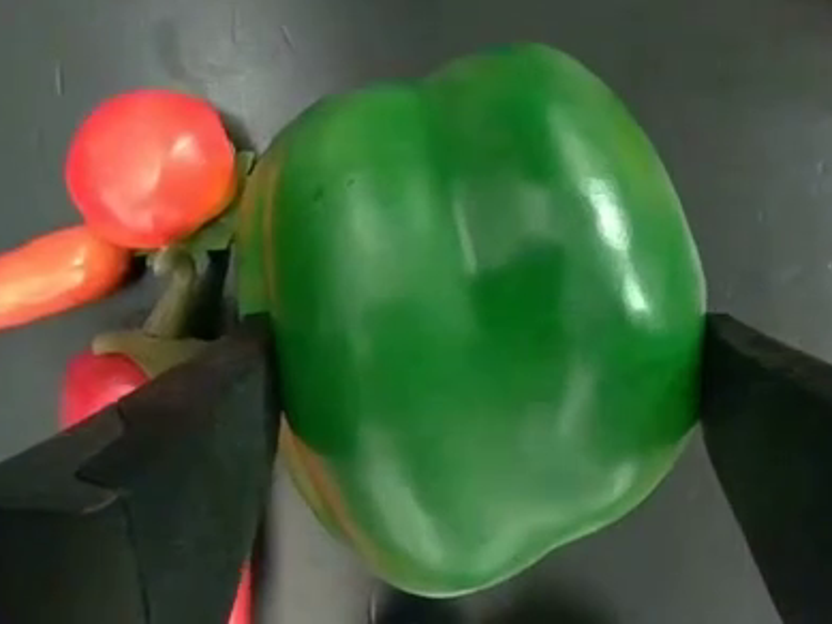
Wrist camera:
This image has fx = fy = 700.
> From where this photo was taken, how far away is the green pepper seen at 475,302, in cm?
About 9.3 centimetres from the camera.
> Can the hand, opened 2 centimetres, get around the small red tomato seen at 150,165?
No.
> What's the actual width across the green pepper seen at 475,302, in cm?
Best guess: 6.3 centimetres.
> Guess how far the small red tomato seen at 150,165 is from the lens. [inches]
The small red tomato seen at 150,165 sits about 5.0 inches away.
